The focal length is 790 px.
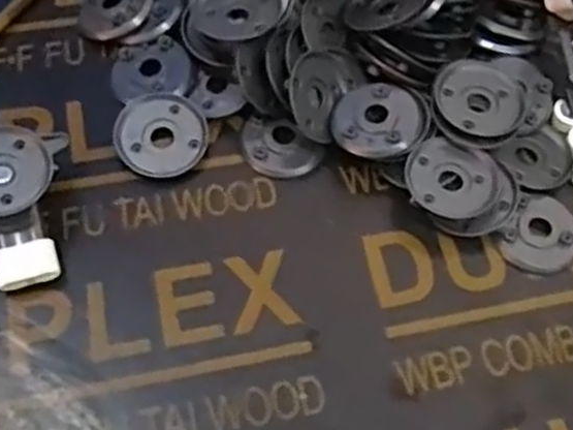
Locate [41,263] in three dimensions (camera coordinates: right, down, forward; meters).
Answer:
(-0.103, 0.020, 0.335)

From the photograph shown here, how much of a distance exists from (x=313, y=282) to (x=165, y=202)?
7.8 centimetres

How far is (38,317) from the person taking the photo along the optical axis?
336mm

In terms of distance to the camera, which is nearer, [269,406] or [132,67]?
[269,406]

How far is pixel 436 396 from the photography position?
13.06 inches

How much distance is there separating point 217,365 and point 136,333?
3.6 cm

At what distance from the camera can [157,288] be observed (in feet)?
1.133

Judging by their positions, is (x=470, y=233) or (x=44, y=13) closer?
(x=470, y=233)

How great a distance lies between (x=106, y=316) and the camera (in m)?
0.337

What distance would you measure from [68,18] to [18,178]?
117 mm

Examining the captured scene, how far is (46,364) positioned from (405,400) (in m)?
0.149

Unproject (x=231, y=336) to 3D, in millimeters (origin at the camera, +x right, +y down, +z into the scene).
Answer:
(-23, 52, 338)

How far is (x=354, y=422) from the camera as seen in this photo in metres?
0.323

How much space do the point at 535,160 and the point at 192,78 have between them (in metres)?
0.174

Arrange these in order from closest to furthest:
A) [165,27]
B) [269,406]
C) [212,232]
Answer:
[269,406] < [212,232] < [165,27]

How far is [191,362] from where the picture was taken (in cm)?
33.1

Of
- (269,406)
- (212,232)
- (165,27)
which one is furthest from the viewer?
(165,27)

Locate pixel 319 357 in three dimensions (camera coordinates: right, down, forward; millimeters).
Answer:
(14, 60, 336)

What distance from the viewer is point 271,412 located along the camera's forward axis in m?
0.322

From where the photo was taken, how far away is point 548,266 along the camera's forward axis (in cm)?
36.3

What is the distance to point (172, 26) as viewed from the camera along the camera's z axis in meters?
0.401

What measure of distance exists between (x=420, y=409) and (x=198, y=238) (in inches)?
4.83

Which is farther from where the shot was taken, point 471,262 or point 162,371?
point 471,262
